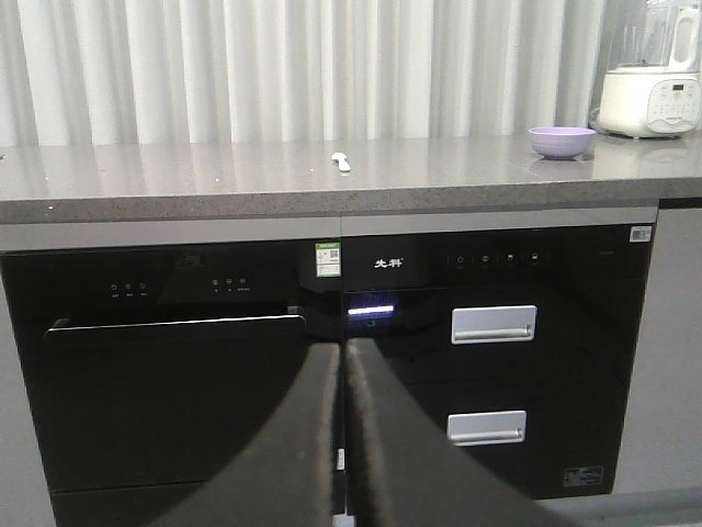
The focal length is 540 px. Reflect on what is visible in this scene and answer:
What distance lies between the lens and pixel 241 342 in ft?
3.20

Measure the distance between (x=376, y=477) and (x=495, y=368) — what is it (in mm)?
1049

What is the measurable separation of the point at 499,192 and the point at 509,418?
47.3 cm

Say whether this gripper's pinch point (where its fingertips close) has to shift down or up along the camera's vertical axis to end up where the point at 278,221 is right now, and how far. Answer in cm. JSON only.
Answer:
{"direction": "up", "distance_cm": 6.2}

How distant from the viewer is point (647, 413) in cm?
113.9

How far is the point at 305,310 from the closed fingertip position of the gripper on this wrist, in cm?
86.6

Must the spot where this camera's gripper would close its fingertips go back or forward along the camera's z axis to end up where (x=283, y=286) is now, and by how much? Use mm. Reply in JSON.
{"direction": "forward", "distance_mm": 843}

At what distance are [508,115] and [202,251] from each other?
100.5cm

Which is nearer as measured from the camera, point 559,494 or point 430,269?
point 430,269

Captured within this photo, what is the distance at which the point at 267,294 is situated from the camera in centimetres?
96.5

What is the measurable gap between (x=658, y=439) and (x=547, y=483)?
251 mm

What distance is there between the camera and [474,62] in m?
1.50

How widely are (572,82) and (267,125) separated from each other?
87.9cm

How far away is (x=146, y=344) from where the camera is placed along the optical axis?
0.98m

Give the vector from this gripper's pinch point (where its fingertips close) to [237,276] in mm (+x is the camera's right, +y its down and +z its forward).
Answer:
(-178, 33, 829)

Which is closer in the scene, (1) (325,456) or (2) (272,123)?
(1) (325,456)

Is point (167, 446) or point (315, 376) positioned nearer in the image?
point (315, 376)

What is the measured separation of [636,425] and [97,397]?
3.538 feet

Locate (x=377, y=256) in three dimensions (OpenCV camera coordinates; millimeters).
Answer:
(69, 29, 966)

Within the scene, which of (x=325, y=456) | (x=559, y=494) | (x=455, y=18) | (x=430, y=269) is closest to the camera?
(x=325, y=456)

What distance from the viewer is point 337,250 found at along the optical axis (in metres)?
0.95

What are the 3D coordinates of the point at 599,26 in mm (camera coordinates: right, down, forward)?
(704, -576, 1483)

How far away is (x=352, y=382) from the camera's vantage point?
4.01 inches

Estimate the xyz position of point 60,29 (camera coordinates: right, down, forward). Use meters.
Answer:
(-0.724, -0.549, 1.426)

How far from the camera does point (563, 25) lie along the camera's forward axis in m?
1.50

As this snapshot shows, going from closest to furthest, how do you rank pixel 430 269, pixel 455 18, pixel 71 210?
pixel 71 210 → pixel 430 269 → pixel 455 18

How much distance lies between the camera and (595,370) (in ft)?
3.60
